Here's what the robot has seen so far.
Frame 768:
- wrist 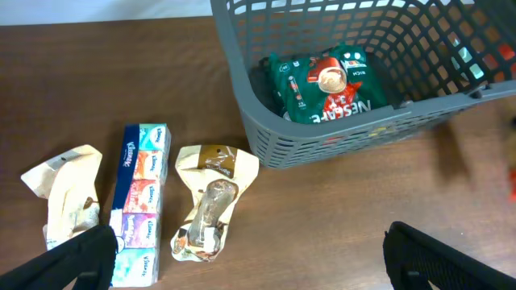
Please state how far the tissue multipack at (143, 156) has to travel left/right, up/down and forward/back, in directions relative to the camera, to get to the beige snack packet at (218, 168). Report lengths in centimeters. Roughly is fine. 13 right / 2 down / 2 forward
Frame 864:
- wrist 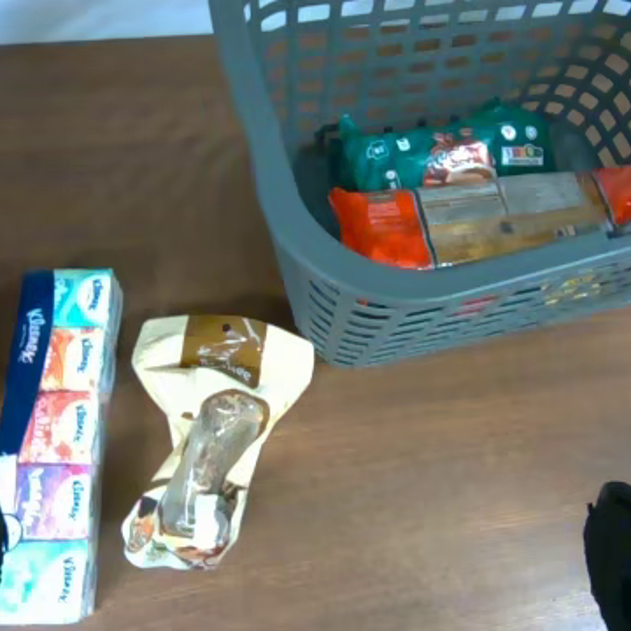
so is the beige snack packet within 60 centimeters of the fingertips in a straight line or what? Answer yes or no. yes
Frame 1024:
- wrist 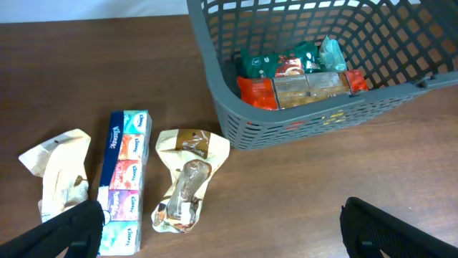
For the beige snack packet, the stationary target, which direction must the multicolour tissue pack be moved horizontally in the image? right
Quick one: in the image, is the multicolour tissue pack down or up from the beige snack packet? down
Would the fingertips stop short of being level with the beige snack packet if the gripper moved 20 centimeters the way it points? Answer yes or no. yes
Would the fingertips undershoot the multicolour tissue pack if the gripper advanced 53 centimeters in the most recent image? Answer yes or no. no
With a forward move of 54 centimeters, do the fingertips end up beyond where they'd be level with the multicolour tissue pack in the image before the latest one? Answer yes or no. yes
